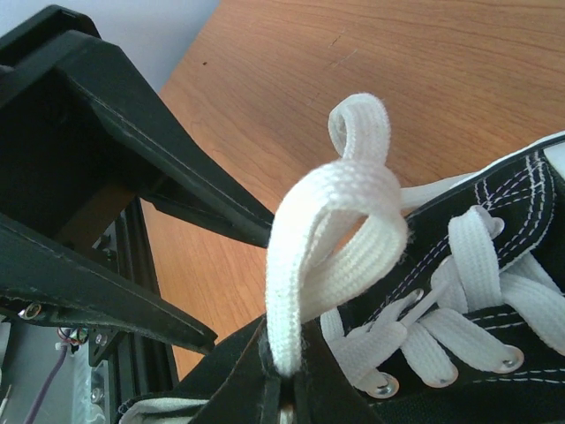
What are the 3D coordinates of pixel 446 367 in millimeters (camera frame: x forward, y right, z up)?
(93, 44, -42)

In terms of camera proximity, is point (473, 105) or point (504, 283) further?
point (473, 105)

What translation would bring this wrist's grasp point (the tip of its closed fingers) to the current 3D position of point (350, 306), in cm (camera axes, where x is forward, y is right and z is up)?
(4.5, 2.7, -0.5)

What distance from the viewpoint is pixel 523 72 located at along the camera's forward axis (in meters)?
0.162

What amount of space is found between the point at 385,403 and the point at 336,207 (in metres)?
0.079

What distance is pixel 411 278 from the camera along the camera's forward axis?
0.416ft

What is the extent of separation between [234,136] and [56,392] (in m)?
0.360

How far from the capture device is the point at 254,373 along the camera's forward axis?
0.061 metres

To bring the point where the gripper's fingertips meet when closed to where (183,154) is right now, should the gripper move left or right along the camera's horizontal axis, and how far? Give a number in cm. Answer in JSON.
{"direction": "left", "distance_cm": 3.0}

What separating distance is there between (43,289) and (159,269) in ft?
0.844

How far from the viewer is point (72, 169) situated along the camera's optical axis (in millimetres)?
117

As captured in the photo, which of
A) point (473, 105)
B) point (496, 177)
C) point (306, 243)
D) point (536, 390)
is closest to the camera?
point (306, 243)

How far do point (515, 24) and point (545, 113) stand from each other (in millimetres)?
59

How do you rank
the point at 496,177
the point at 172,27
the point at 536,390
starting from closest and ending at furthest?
1. the point at 536,390
2. the point at 496,177
3. the point at 172,27

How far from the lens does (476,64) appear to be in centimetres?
18.1

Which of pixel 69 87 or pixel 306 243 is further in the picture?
pixel 69 87

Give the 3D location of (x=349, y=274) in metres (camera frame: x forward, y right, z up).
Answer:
(0.076, 0.015, -0.014)

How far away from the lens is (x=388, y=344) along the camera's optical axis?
0.315 feet

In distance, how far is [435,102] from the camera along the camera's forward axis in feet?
0.623

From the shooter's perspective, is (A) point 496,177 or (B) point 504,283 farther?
(A) point 496,177

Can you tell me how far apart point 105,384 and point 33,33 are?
32.0 cm

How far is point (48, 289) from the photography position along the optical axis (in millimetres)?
86

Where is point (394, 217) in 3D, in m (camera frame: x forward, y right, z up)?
(0.070, 0.022, -0.001)

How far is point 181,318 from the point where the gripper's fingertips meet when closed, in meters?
0.030

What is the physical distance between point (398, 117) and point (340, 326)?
0.130m

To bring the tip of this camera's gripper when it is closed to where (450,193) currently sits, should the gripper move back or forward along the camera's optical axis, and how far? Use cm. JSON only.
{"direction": "forward", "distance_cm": 4.0}

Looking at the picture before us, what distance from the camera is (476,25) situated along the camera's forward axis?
7.50 inches
